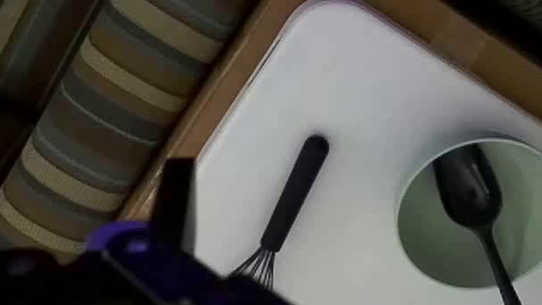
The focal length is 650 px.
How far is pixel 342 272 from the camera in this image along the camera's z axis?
2.278 ft

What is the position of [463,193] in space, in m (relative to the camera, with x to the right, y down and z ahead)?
(0.177, 0.037, 0.610)

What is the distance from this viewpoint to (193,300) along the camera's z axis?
9.4 centimetres

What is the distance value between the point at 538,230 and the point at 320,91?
0.779ft

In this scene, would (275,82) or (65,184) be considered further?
(65,184)

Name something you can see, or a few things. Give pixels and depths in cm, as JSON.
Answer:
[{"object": "board", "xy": [347, 81], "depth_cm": 60.3}]

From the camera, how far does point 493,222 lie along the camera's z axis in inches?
24.71

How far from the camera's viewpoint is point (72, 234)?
72.4 cm

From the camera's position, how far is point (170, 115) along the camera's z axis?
0.680m

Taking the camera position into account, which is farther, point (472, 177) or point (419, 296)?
point (419, 296)

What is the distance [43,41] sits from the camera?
2.748ft

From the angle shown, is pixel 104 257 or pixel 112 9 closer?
pixel 104 257

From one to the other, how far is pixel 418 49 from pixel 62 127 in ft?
1.211

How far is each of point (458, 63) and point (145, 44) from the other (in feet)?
0.990

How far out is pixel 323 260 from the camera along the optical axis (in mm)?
689

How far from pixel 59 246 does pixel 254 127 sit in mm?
275

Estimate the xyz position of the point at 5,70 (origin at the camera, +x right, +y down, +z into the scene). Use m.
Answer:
(-0.350, -0.109, 0.852)

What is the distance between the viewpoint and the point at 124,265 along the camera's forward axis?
10.9 centimetres
